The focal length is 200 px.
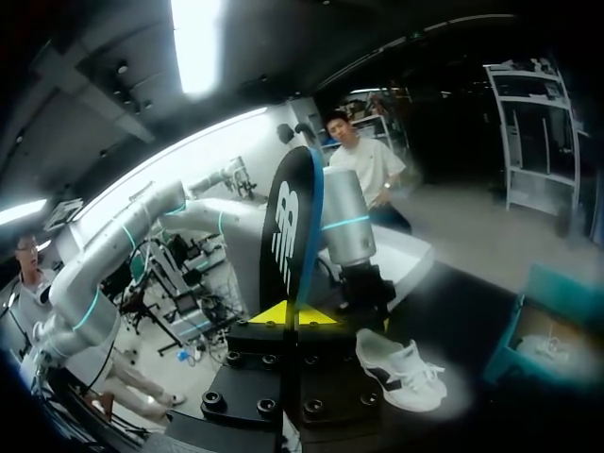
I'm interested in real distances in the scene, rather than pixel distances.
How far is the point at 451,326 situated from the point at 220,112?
17.177ft

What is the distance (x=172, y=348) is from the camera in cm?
166.9

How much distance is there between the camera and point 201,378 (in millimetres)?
1241

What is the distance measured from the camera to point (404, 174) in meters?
3.13

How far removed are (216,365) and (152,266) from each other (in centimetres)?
139.1

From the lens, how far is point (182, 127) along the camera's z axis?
12.237ft

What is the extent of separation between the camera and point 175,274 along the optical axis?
5.942 ft

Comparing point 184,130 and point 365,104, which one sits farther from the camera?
point 184,130

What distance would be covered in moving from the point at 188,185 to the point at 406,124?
3496 millimetres

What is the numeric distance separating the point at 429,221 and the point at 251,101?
464.5 cm

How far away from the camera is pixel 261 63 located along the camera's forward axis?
121.81 inches

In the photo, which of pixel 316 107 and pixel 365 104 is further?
pixel 316 107

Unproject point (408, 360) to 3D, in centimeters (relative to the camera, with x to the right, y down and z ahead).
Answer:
(22.5, 26.2, 28.7)

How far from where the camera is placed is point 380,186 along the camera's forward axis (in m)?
1.41

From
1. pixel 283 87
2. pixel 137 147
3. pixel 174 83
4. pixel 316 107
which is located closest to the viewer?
pixel 174 83

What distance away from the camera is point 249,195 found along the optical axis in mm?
1649

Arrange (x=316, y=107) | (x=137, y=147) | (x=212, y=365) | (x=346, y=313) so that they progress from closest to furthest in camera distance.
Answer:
(x=346, y=313), (x=212, y=365), (x=137, y=147), (x=316, y=107)

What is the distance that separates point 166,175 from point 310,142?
367.2 centimetres

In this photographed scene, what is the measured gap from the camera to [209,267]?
3.41m

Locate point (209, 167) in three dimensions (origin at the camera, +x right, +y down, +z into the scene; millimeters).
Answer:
(-2035, -1440, 4225)

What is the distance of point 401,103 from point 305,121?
8.954ft

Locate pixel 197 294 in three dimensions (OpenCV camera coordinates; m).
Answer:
(-1.223, 0.824, 2.182)

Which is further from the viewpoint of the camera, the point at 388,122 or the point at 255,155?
the point at 255,155
